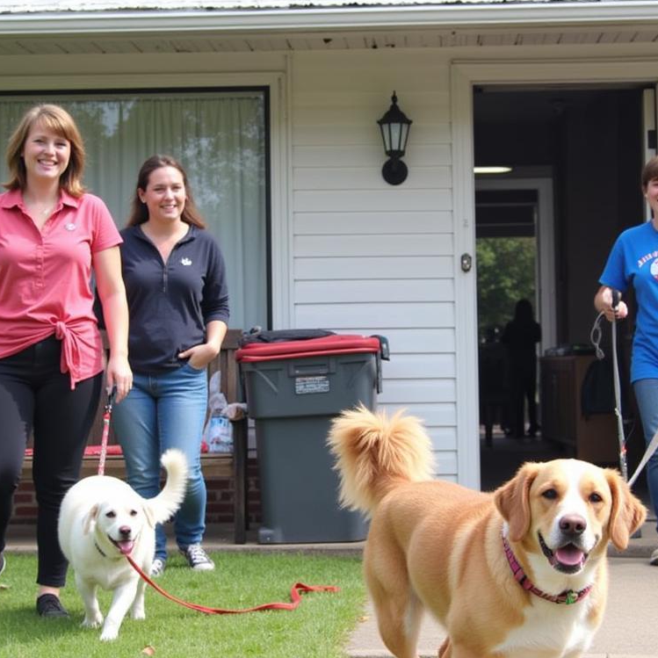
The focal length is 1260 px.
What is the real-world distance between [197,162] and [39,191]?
3649 mm

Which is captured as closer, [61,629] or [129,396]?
[61,629]

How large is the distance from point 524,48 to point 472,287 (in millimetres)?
1631

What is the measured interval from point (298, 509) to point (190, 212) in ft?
6.59

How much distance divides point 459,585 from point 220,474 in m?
4.26

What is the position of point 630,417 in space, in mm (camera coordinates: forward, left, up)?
(11473, -2730, -805)

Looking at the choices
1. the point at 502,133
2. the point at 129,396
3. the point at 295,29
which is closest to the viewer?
the point at 129,396

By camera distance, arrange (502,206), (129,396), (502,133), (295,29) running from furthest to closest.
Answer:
(502,206) > (502,133) > (295,29) > (129,396)

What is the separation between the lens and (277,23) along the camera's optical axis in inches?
298

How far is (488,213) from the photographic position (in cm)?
2119

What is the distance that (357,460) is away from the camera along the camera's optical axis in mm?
4075

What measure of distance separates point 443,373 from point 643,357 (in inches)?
81.7

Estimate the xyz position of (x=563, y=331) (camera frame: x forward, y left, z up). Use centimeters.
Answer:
(1493, -276, -3)

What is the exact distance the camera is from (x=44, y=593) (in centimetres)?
536

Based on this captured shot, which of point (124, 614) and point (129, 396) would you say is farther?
point (129, 396)

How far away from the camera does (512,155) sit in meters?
15.8

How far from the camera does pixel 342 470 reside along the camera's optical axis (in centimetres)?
418

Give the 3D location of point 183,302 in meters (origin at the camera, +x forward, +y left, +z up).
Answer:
(6.26, 0.73, 0.13)

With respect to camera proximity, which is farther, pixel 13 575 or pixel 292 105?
pixel 292 105

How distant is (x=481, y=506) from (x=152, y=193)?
10.2ft

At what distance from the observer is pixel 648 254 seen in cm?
661

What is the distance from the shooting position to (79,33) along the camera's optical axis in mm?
7655

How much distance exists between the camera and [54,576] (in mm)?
5356
